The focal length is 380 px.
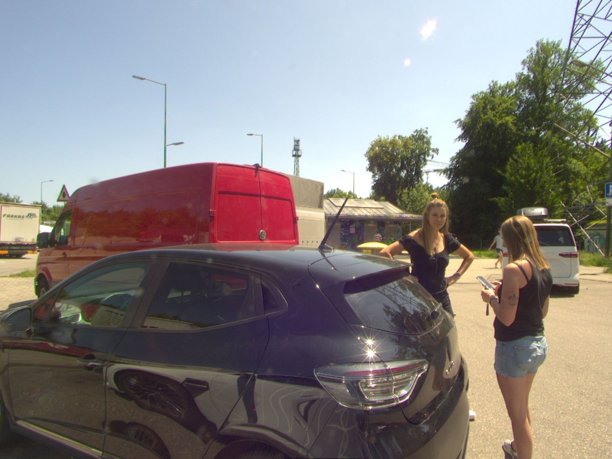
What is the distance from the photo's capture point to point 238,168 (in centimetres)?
534

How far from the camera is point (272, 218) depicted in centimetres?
578

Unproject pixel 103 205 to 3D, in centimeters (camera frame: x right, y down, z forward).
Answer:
(-359, -40, 686)

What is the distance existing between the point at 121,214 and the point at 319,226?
14.8 ft

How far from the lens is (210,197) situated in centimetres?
502

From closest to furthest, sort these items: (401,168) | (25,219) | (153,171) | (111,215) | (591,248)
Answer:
(153,171), (111,215), (25,219), (591,248), (401,168)

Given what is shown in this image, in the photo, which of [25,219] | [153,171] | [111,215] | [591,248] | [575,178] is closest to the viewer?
[153,171]

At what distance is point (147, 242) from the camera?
5.79 m

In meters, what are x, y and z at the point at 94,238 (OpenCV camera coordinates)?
(-3.78, 0.16, 6.93)

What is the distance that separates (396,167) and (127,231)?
62.0 meters

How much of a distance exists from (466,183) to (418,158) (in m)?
12.2

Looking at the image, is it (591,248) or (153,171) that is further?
(591,248)

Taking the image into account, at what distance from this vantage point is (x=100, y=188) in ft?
23.1

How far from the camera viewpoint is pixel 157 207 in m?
5.73

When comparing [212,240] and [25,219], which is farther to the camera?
[25,219]

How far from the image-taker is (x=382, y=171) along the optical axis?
6247cm

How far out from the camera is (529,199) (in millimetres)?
30570

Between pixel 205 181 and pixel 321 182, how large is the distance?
4.79 meters

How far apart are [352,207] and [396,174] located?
34.7 meters

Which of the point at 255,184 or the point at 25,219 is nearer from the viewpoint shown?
the point at 255,184

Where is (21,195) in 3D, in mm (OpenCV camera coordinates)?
(-56040, -6424, 77218)

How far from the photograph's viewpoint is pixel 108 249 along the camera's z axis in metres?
6.49

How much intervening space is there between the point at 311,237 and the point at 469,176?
177 ft
